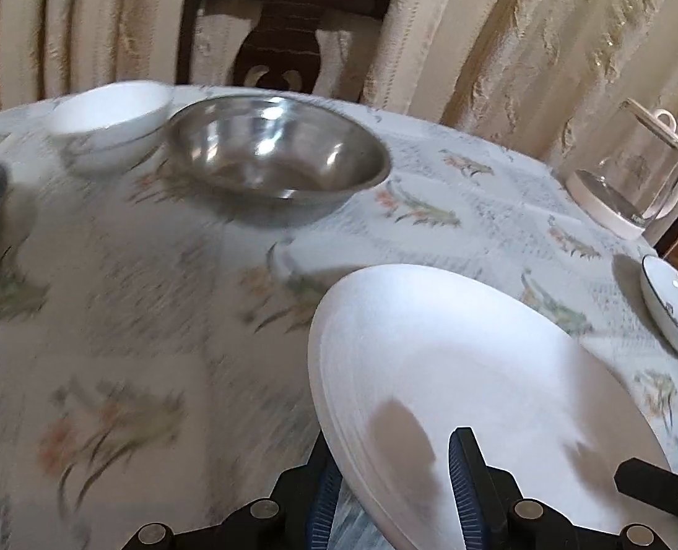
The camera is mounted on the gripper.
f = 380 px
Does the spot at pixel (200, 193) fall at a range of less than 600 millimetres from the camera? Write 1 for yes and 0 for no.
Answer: 1
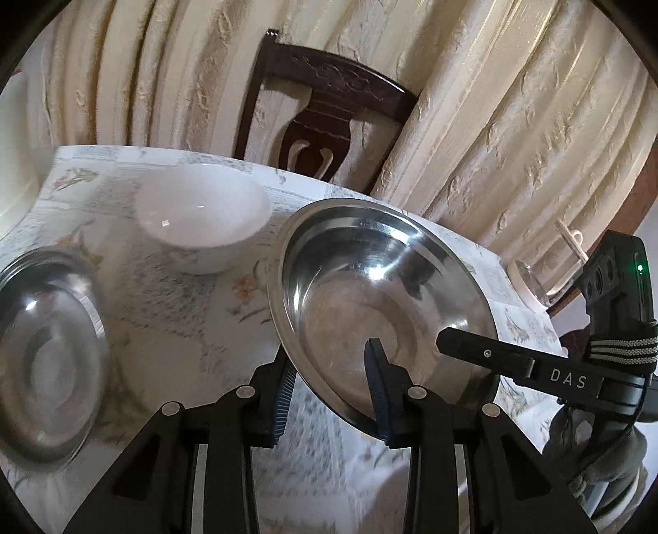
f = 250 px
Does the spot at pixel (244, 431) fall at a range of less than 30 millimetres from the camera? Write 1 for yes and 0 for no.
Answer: 0
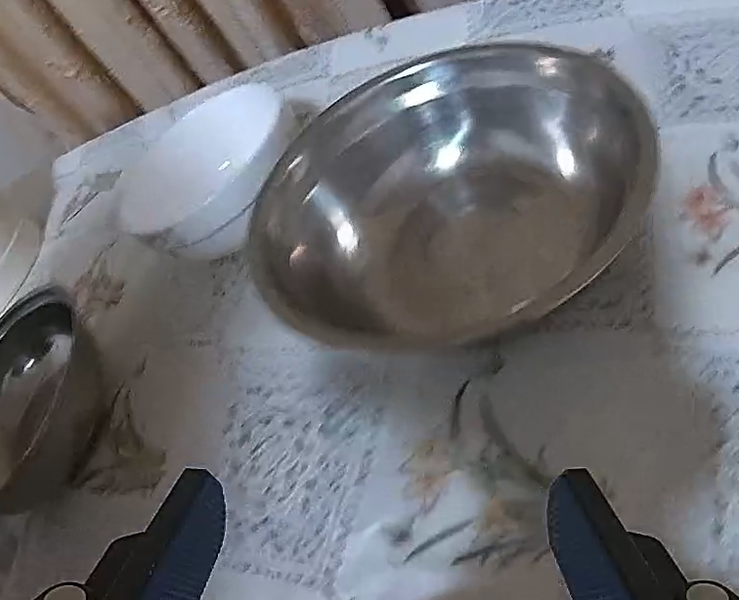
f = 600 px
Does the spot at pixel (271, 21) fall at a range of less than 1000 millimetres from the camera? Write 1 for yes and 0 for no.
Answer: 1
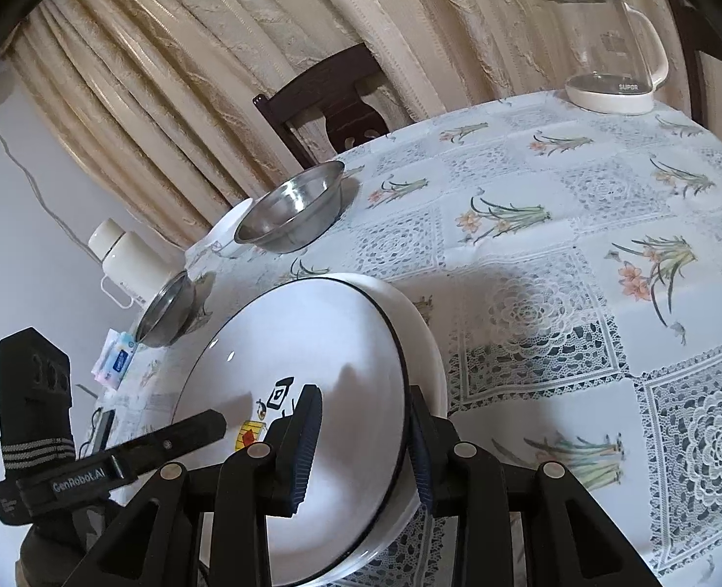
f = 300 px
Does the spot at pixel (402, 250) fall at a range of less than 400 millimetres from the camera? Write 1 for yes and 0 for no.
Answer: 1
